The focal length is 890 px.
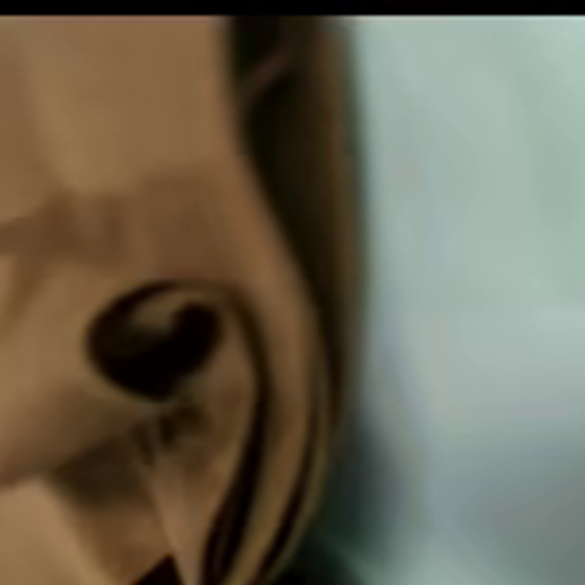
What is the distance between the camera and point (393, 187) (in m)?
0.128

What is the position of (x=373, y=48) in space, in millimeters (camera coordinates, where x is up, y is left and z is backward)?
(32, -10, -122)

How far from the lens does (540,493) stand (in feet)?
0.435

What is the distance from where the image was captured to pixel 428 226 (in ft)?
0.417

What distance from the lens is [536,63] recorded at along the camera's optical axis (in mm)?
110

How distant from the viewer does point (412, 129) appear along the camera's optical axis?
123mm

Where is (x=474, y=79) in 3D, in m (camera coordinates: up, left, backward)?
(0.026, -0.022, -0.116)

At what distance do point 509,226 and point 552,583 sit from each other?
5.7cm

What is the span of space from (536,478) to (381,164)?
0.167 feet

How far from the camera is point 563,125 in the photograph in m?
0.111

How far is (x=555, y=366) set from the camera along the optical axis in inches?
4.85

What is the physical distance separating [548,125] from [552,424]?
1.63 inches

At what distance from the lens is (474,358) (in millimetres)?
131

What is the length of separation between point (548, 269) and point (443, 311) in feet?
0.056

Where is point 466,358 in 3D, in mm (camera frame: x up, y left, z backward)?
(-10, -25, -131)

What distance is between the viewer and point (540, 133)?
11.3cm

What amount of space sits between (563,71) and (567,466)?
54mm

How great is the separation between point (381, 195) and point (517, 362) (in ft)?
0.099
